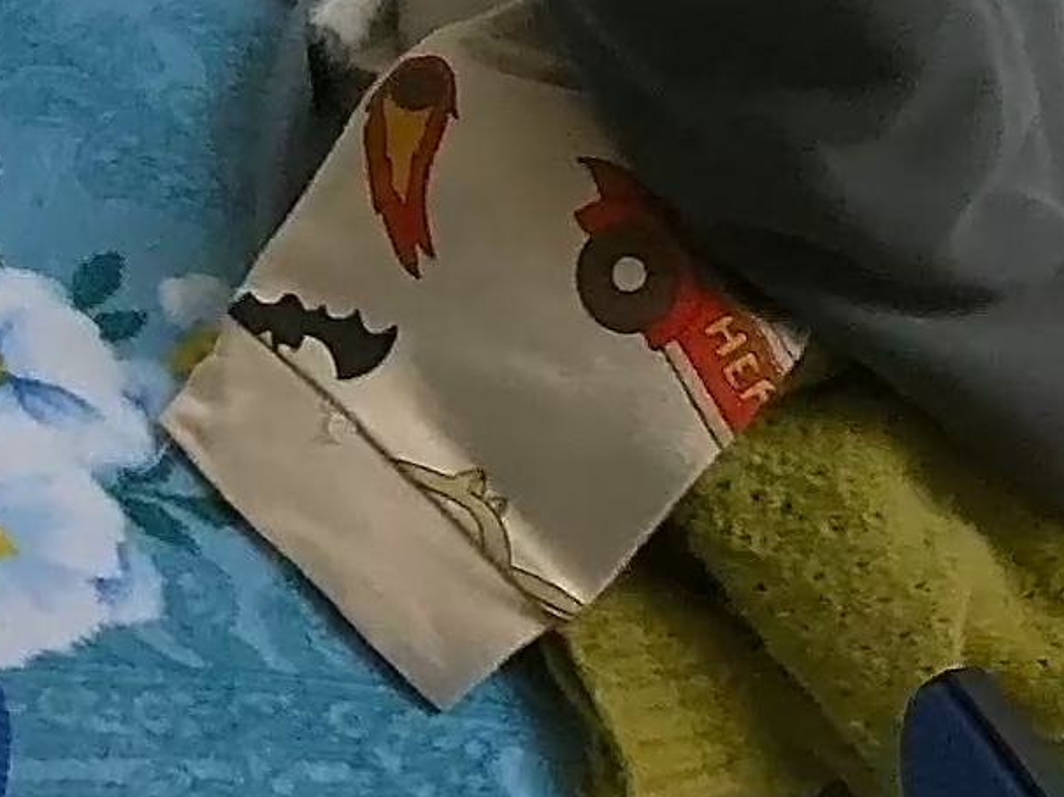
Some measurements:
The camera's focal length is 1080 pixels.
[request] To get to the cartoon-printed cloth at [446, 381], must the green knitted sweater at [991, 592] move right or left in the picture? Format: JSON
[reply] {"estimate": "left"}
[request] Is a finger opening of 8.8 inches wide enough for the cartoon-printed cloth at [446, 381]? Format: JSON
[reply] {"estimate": true}
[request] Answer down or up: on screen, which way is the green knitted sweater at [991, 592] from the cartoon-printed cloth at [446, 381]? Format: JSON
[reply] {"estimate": "down"}
